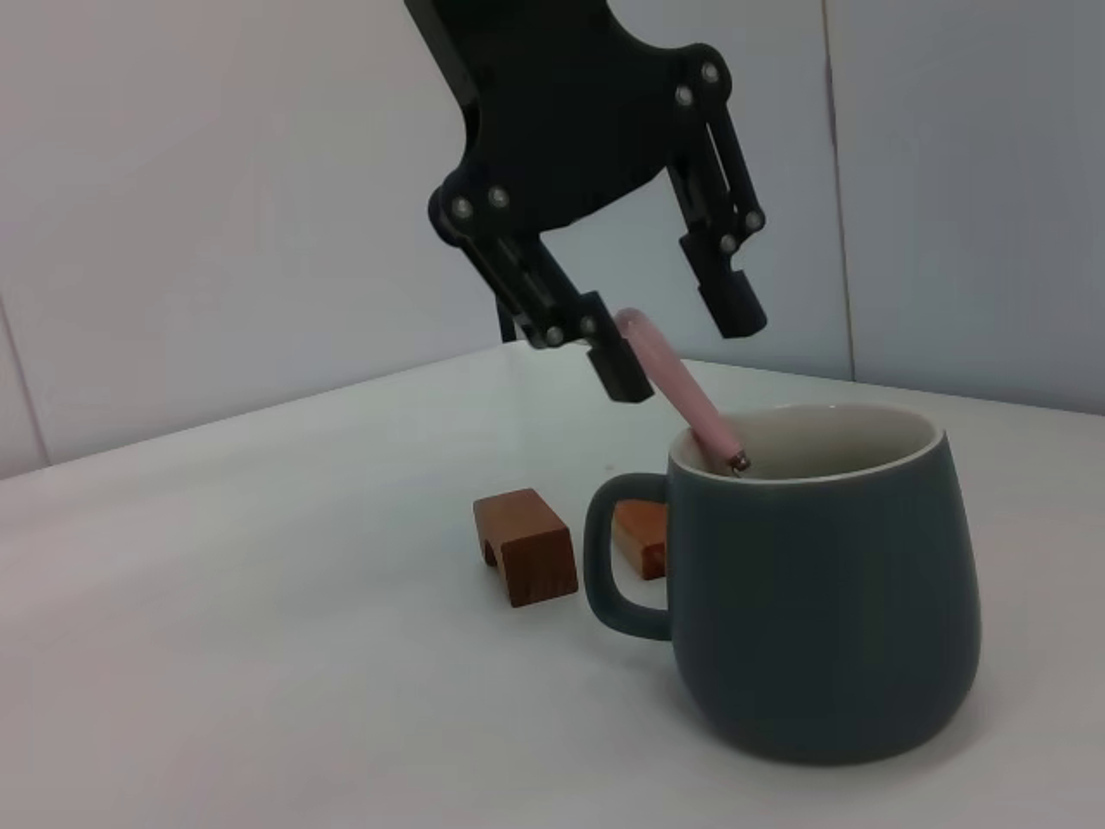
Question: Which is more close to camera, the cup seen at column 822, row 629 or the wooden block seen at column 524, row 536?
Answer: cup

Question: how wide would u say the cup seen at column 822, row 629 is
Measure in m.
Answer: 0.12

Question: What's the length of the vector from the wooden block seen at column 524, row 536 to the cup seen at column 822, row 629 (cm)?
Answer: 17

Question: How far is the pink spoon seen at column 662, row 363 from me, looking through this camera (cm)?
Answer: 32

